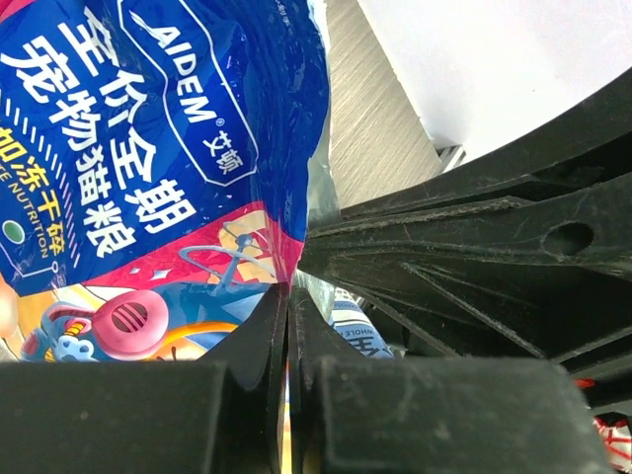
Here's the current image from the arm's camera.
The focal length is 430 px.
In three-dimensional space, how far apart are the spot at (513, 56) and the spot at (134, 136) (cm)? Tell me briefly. 52.8 centimeters or so.
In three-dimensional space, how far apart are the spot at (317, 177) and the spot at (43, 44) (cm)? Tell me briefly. 10.6 centimeters or so.
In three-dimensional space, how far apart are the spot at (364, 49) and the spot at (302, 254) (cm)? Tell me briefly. 47.8 centimeters or so.
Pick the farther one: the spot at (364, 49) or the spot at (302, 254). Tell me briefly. The spot at (364, 49) is further away.
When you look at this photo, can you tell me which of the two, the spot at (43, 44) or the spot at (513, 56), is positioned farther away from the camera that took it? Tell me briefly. Probably the spot at (513, 56).
